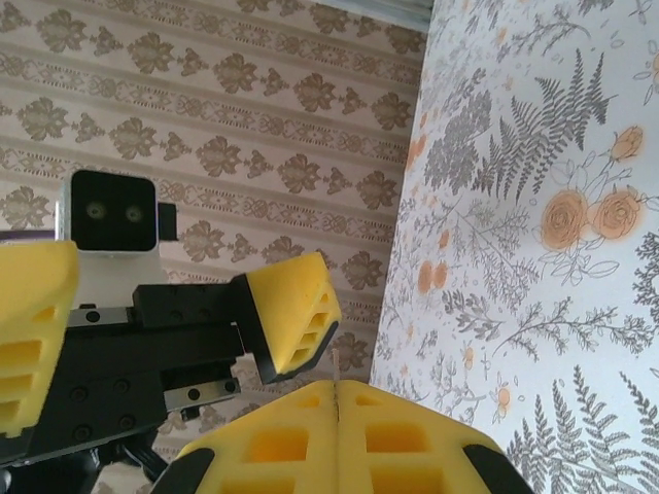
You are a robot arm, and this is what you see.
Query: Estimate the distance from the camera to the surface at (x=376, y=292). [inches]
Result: ~27 in
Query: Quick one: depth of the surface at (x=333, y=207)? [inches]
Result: ~27 in
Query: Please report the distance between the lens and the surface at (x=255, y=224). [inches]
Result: ~26 in
